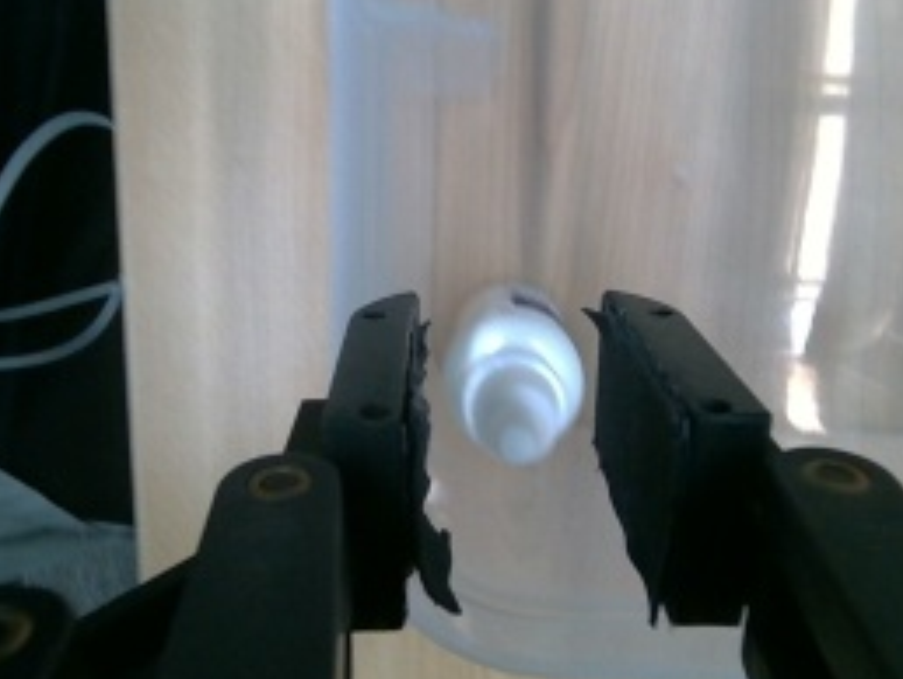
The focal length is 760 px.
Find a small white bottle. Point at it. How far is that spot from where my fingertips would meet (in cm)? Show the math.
Where the fingertips would meet: at (506, 345), depth ~ 11.2 cm
Small white bottle: at (512, 362), depth ~ 15.1 cm
Forward = object depth - fingertip depth = 15.1 - 11.2 = 3.9 cm
Right of the fingertips ~ 0.4 cm
Down from the fingertips ~ 0.6 cm
Total distance = sqrt(forward**2 + right**2 + down**2) = sqrt(3.9**2 + 0.4**2 + 0.6**2) = 4.0 cm
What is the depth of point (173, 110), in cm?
20.8
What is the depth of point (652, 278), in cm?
20.9
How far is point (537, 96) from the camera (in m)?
0.202
